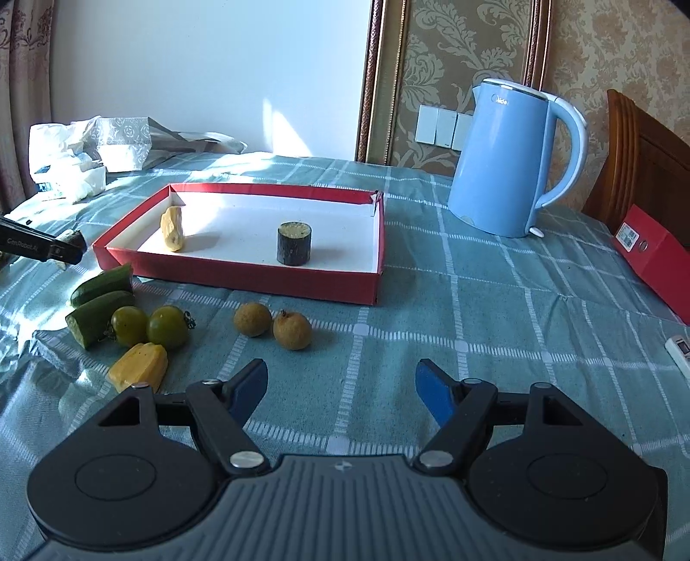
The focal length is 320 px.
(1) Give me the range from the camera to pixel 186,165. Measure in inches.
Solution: approx. 23.5 inches
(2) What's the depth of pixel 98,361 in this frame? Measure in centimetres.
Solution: approx. 20.5 centimetres
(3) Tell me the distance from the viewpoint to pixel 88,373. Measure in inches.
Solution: approx. 7.7 inches
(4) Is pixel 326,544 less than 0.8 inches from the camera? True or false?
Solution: false
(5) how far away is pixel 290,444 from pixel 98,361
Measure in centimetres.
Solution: approx. 17.3 centimetres
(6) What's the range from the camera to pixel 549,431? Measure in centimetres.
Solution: approx. 5.8 centimetres
